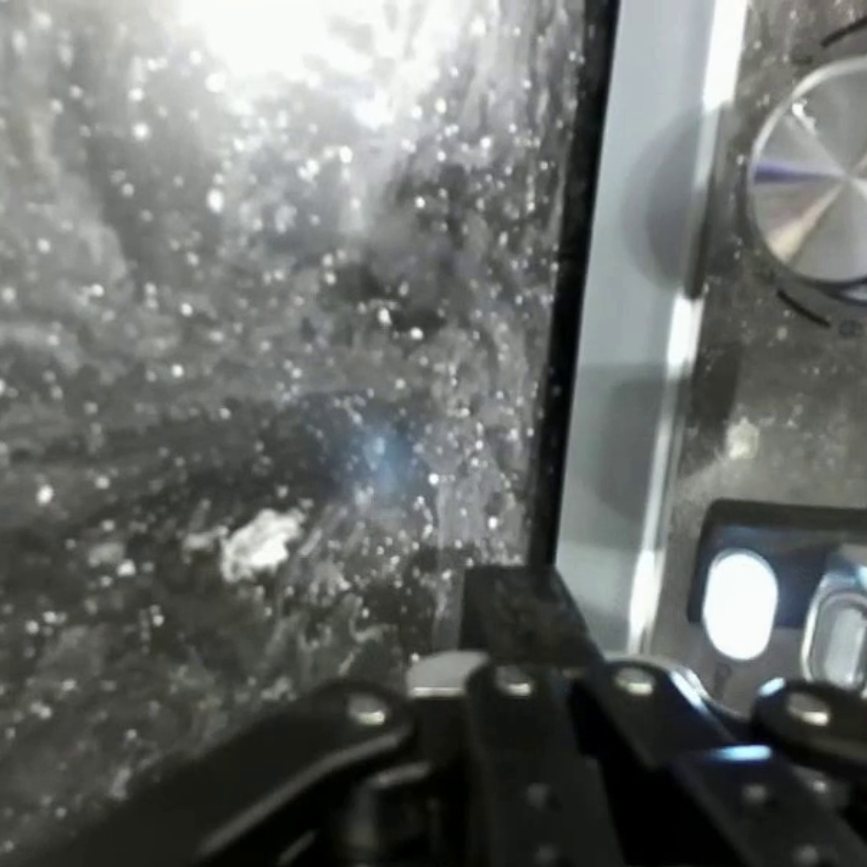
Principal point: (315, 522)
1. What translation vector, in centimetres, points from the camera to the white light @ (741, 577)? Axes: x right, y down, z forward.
(6.5, 0.9, 16.1)
